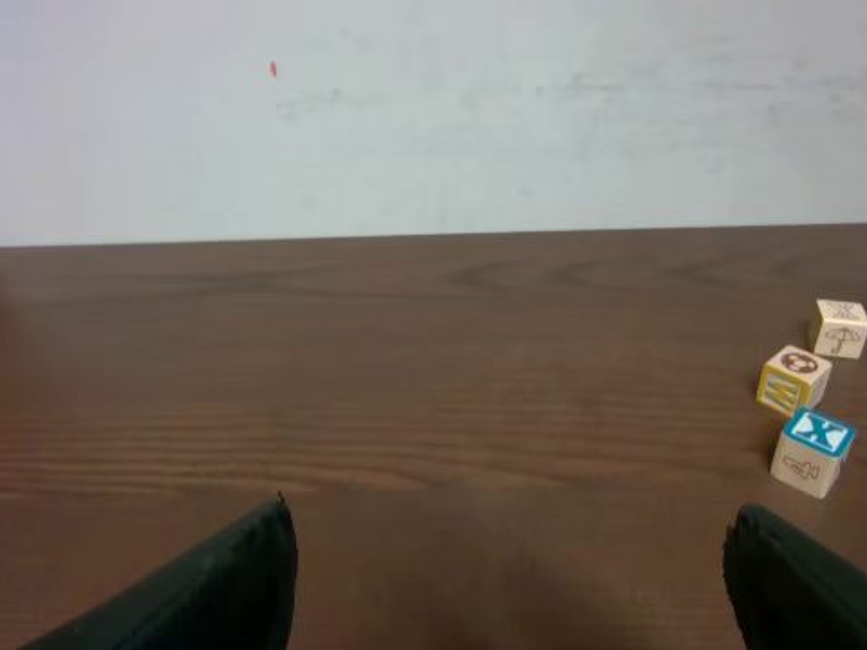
(1) Sideways, where's the wooden block at (793, 376) compared to the fingertips in cm?
Solution: 16.6 cm right
(2) Give me the depth of the wooden block at (793, 376). I need it in cm.
Solution: 34.5 cm
